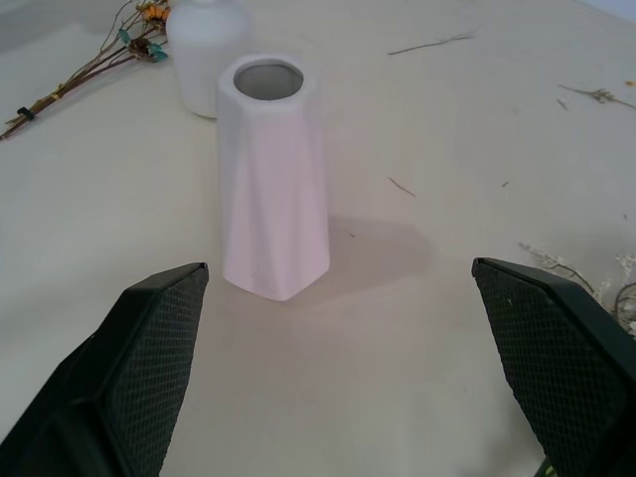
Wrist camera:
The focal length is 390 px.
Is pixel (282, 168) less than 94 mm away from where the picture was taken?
no

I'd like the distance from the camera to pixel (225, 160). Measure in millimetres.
Around 215 mm.

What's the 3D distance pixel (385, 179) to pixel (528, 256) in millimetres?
Approximately 130 mm.

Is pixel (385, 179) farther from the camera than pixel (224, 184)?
yes

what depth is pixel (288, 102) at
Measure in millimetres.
It's about 184 mm away.

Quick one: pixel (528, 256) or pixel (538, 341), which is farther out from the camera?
Farther: pixel (528, 256)

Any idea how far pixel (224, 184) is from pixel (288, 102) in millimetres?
It's about 68 mm.

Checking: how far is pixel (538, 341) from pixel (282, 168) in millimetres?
~152 mm

